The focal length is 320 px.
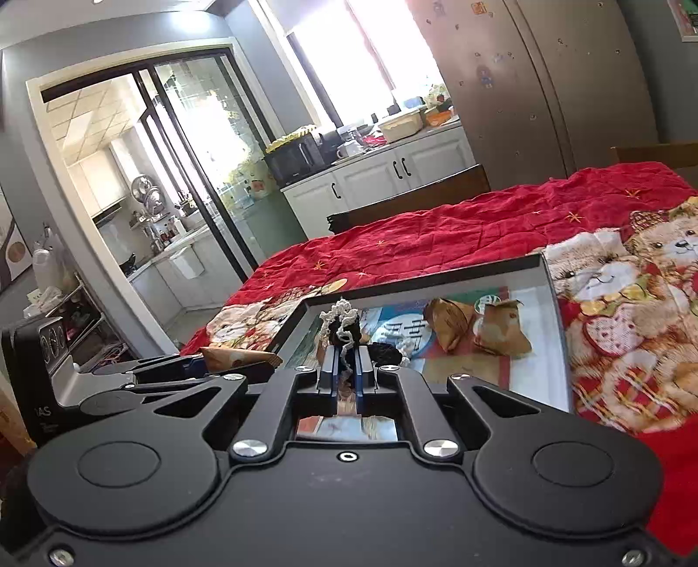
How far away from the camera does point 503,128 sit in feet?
3.727

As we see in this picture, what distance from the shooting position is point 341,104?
2204 mm

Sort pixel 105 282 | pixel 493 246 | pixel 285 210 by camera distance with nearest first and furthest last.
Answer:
pixel 493 246 < pixel 105 282 < pixel 285 210

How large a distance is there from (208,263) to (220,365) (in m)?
2.789

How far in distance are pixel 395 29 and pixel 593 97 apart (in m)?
1.408

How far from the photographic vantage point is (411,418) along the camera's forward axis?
66 mm

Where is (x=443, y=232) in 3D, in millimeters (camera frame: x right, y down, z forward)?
(158, -69, 515)

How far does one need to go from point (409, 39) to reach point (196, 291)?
301.3 centimetres

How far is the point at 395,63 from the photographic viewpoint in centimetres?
185.0

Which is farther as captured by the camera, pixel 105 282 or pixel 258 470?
pixel 105 282

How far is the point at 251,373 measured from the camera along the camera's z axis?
0.749 ft

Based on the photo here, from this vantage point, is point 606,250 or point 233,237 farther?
point 233,237

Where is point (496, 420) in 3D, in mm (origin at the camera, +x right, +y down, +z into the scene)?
(33, 32, 61)

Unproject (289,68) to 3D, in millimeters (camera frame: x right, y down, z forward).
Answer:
(-430, -1542, 2066)

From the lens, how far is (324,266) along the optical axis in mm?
626

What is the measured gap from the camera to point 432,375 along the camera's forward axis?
27.8 cm

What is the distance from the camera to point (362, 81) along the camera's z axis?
2.040 meters

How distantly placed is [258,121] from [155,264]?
7.164 feet

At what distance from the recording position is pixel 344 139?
214.5 cm

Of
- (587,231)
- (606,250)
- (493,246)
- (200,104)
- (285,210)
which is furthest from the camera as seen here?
(285,210)

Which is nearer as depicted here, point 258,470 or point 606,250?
point 258,470

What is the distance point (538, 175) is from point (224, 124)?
2.056 m

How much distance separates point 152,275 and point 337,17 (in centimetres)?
325.7
